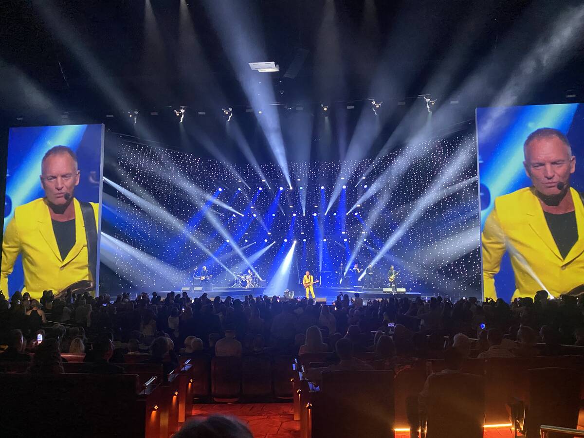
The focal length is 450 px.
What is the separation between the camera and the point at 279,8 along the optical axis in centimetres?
940

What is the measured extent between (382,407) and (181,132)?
13.5 m

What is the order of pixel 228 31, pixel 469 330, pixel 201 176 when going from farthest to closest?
pixel 201 176 → pixel 228 31 → pixel 469 330

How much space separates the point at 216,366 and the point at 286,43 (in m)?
7.57

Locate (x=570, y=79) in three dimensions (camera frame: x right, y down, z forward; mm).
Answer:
(7470, -3752, 12148)

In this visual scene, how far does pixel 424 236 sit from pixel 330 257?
29.1ft

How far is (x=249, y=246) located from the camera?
2723 centimetres

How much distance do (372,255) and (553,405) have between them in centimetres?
2048

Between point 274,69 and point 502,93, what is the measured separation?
21.7 feet

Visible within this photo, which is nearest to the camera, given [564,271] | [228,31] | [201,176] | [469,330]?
[469,330]

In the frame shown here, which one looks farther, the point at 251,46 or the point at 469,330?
the point at 251,46

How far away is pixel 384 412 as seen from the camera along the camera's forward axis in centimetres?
333

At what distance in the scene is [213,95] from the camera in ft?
42.5

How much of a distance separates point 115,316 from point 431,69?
9471 millimetres

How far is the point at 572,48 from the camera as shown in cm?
1099

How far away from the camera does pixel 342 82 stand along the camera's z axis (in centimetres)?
1213

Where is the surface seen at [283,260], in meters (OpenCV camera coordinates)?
(-0.50, 2.55, 28.14)

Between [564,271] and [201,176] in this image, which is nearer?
[564,271]

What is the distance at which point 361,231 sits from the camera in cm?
2478

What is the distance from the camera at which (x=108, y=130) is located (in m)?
15.8

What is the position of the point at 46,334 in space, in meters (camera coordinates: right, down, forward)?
(-3.73, 1.76, 6.89)

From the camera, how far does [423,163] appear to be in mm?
17953
